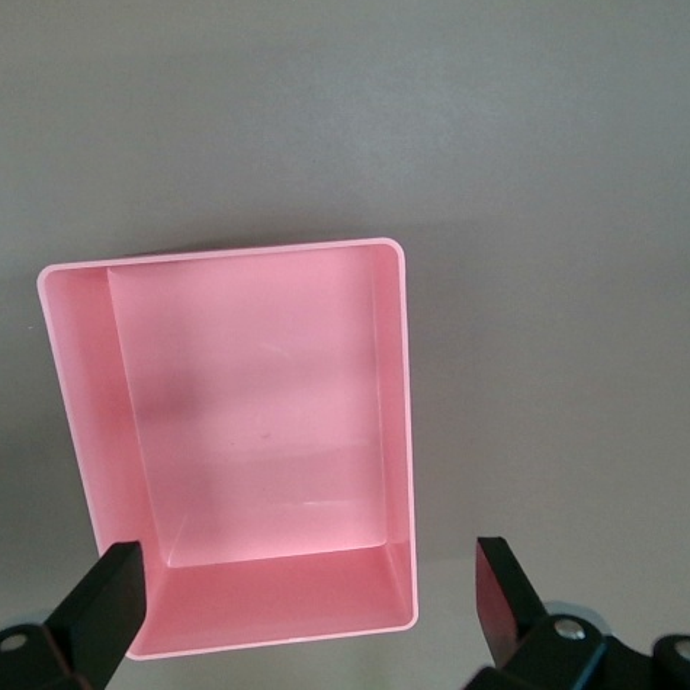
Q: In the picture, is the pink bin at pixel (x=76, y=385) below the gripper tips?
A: No
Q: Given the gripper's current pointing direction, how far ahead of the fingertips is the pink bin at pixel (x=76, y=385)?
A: Around 24.3 cm
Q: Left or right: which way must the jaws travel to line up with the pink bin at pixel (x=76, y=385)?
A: Left
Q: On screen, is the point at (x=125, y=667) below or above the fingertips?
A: Below
